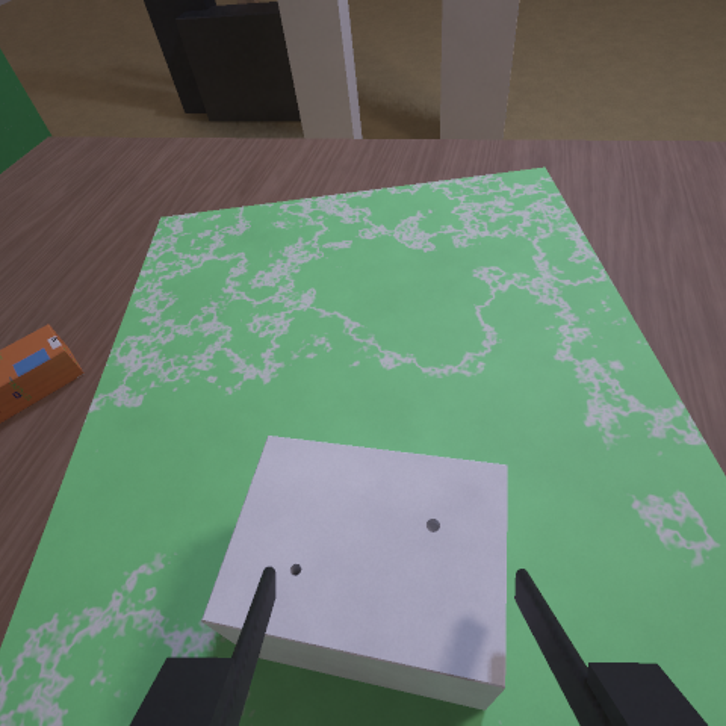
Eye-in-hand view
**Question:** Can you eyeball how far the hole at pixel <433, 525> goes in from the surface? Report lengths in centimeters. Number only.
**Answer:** 0.4

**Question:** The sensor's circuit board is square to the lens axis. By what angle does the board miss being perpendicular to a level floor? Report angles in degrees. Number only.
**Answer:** 50

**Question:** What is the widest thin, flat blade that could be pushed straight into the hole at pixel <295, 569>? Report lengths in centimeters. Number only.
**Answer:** 0.4

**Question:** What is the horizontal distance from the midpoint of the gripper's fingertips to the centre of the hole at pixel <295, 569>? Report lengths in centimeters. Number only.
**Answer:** 3.6

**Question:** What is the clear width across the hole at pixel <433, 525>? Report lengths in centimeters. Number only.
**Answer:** 0.5

